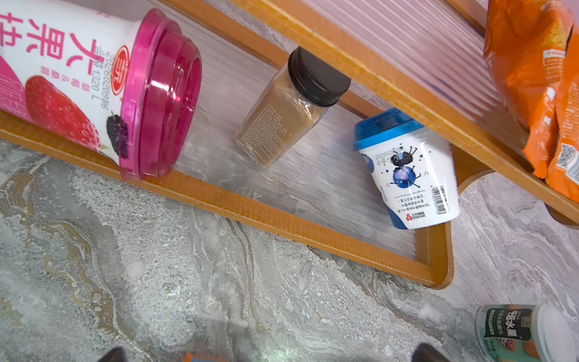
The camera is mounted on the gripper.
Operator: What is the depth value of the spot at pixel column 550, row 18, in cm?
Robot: It's about 19.8 cm away.
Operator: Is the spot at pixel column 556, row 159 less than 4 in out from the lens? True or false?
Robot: false
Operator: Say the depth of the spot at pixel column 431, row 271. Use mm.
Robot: I'd estimate 336 mm.
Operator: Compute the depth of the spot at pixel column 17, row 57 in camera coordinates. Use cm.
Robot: 14.5 cm from the camera.
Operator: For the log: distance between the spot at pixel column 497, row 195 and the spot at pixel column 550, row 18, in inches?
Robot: The distance is about 15.2 in.
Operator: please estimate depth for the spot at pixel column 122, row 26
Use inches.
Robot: Depth: 5.9 in.
